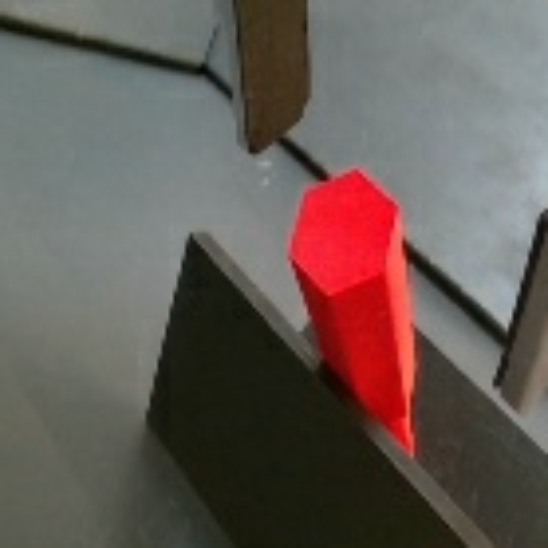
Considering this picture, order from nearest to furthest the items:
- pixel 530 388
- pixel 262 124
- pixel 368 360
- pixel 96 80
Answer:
pixel 530 388 → pixel 368 360 → pixel 262 124 → pixel 96 80

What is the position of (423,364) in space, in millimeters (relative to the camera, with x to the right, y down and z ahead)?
(53, 24, 212)

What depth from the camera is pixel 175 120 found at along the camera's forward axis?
412mm

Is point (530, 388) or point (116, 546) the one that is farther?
point (116, 546)

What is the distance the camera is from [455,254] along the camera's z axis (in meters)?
0.38

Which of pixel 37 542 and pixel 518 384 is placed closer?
pixel 518 384

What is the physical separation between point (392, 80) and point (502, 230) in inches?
5.09

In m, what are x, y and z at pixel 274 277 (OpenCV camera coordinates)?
(0.001, 0.002, 0.300)

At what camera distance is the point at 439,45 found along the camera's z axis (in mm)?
459

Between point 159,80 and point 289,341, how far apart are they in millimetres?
339

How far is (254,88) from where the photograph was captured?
0.510 feet

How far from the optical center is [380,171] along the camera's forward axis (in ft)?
1.39

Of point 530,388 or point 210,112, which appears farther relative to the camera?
point 210,112

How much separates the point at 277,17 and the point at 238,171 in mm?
240

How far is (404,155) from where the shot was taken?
42.3 cm

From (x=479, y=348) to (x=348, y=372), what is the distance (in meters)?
0.22

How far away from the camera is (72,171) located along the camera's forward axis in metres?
0.30

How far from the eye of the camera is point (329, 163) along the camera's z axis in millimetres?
439

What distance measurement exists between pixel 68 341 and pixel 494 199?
281 mm

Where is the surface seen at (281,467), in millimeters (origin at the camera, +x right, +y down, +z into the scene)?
(2, 36, 153)

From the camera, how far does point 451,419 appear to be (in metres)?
0.20

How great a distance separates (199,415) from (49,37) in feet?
1.03

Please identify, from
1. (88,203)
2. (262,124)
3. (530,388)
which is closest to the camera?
(530,388)
